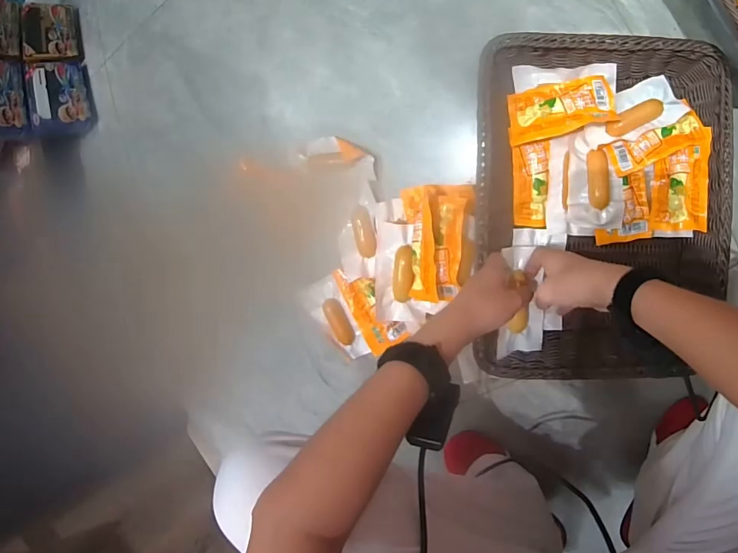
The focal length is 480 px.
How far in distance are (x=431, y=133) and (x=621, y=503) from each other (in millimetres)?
633

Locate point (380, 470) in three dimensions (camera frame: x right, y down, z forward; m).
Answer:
(0.002, 0.141, 0.325)

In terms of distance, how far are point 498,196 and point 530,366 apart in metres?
0.203

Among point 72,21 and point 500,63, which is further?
point 72,21

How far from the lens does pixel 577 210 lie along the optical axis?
49.7 centimetres

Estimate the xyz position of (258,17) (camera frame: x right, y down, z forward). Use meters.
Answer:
(-0.183, -0.369, 0.620)

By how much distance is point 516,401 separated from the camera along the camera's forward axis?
23.81 inches

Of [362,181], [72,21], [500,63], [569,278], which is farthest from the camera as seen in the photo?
[72,21]

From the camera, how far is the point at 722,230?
0.415 m

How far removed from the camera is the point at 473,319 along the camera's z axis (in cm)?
40.5

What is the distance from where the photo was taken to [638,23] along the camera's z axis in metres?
0.454

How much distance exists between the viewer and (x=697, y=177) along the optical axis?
1.384 ft

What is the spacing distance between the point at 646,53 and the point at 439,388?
1.361 feet

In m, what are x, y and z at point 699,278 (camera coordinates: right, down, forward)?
(0.374, 0.018, 0.452)

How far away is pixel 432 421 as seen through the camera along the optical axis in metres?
0.389

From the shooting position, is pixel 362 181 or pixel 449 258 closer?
pixel 449 258

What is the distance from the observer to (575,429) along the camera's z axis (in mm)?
595

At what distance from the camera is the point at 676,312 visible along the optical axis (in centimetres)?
28.8

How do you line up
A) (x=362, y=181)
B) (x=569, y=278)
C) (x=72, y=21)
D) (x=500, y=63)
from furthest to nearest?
1. (x=72, y=21)
2. (x=362, y=181)
3. (x=500, y=63)
4. (x=569, y=278)

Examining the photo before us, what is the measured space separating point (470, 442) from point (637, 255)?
34.8 cm

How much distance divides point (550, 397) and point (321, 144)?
45.4 centimetres

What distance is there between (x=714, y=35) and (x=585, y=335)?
0.426 m
